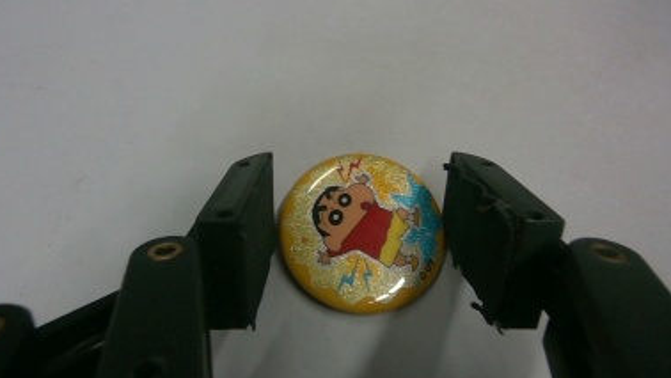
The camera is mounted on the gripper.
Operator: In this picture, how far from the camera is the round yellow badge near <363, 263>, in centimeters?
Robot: Maybe 9.9 cm.
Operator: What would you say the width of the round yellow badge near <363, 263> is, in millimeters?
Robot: Best guess: 44 mm.
